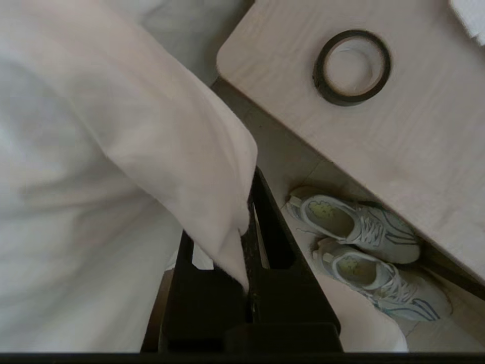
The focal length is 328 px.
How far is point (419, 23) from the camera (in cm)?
29.4
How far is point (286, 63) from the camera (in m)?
0.298
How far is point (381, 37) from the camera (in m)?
0.295
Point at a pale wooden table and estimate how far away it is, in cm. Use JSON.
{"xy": [411, 151], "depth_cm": 30.0}
